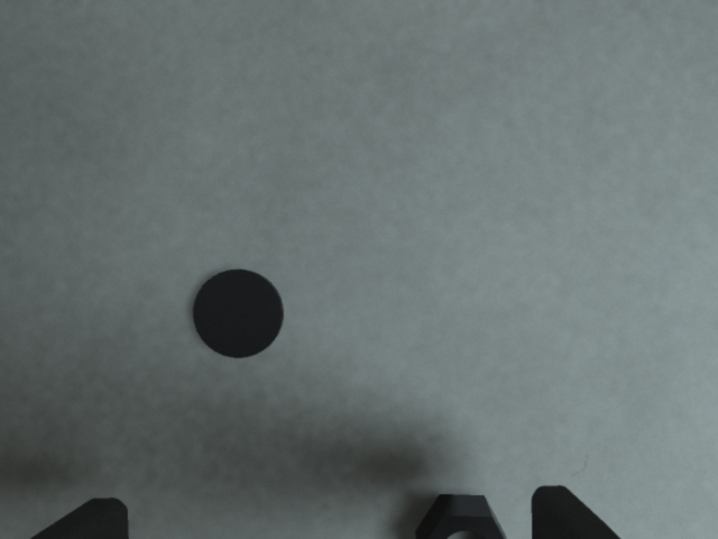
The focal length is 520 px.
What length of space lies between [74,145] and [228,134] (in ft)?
0.118

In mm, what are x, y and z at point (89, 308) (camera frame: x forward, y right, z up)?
(128, -64, -9)

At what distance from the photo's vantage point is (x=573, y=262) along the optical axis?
0.121 m

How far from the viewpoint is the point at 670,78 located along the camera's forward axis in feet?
0.383

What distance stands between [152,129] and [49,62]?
0.091 feet

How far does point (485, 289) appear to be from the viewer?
0.122 m

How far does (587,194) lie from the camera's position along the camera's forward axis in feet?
0.392

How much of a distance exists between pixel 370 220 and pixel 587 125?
56 mm

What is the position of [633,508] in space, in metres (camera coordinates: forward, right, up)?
(0.123, 0.068, -0.059)

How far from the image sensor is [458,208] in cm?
12.2

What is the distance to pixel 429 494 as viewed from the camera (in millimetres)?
126

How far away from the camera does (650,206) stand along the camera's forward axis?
119mm

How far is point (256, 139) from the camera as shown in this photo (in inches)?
4.87

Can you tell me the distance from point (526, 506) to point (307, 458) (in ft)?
0.181
